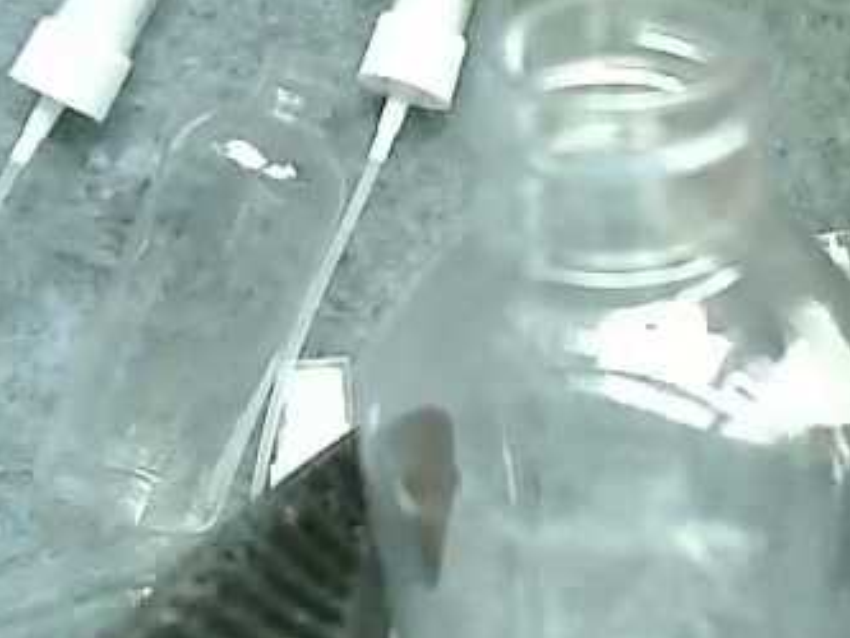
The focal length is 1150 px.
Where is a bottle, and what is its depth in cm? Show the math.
Position in the image: (241, 205)
Edge pixels: (115, 524), (285, 83)
Span in the image = √((285 - 115)² + (524 - 83)²) = 473 px
Real span ≈ 11.5 cm
Depth = focal length × real span / span in the image = 1150 × 11.5 / 473 = 28.0 cm
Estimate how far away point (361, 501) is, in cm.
10.8
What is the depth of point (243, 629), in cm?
9.0
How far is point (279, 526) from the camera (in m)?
0.101
